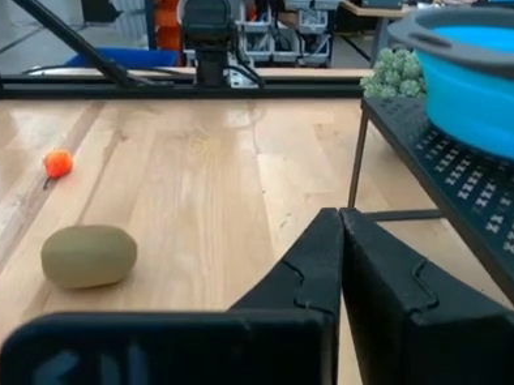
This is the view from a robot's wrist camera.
To reach the olive-tan oval fruit at (89, 252) from the image centre, should the gripper move towards or away from the image's left edge?
(A) away from
(B) towards

B

If a conveyor moved the olive-tan oval fruit at (89, 252) sideways until it reached the gripper, would it carry the olive-tan oval fruit at (89, 252) right or left in the camera image?
(A) left
(B) right

B

